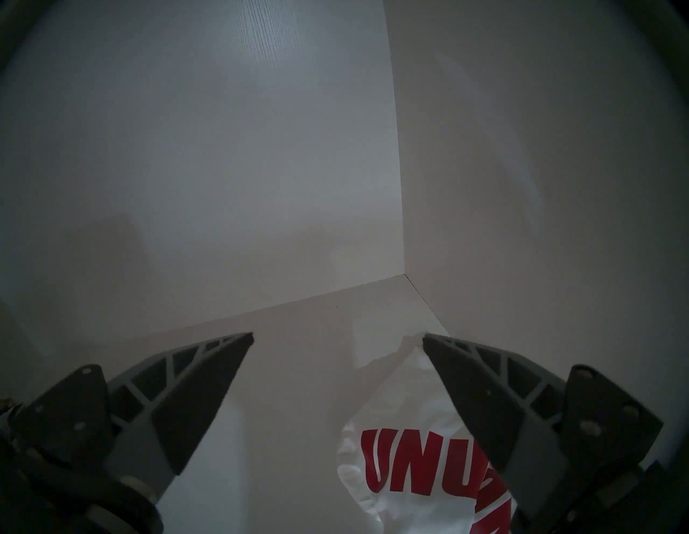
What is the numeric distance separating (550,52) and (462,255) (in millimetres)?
237

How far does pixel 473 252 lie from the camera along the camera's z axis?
302mm

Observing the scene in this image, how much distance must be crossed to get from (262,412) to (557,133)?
0.44 metres

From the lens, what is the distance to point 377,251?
20.38 inches

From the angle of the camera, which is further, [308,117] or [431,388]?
[308,117]

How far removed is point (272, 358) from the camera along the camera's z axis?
16.84 inches

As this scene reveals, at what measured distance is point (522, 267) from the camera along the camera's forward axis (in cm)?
23.0

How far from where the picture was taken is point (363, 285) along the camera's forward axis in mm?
553

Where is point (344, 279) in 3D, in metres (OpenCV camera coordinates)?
(0.007, 0.033, 0.540)

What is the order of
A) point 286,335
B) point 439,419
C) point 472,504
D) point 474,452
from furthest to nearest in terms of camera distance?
point 286,335 → point 439,419 → point 474,452 → point 472,504

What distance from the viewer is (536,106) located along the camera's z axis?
0.17 m

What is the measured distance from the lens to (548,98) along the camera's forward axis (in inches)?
5.99

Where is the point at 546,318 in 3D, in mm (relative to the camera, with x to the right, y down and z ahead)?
(184, 49, 211)

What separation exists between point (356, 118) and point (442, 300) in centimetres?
31.6

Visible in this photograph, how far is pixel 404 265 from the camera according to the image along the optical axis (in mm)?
546

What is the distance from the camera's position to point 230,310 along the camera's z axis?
20.80 inches

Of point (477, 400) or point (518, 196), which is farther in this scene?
point (518, 196)

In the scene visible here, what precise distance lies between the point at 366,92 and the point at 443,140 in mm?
155

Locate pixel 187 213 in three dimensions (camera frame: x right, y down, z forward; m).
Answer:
(-0.254, -0.083, 0.416)

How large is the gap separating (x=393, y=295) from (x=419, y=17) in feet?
1.43

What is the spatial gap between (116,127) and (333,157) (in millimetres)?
338

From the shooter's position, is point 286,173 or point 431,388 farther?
point 286,173

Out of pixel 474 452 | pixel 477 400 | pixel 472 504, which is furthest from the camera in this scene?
pixel 474 452
